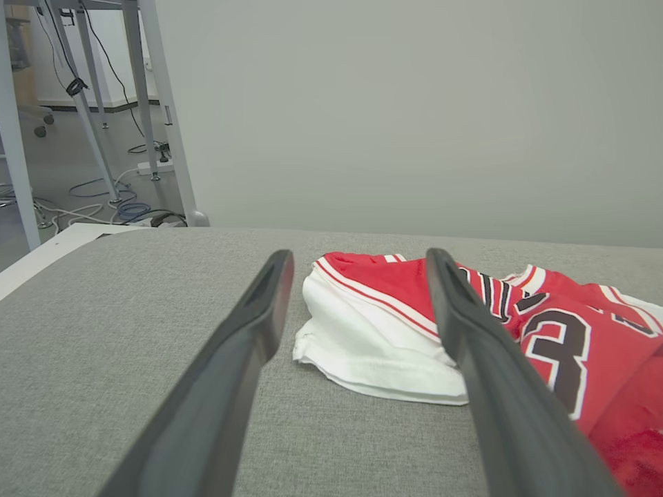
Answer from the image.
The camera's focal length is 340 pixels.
depth reading for the plain grey wall at pixel <458, 105>: 53.0 cm
camera-to-garment at pixel <568, 332> distance: 18.4 cm
point <39, 54>-point <260, 238> closer to camera: point <260, 238>
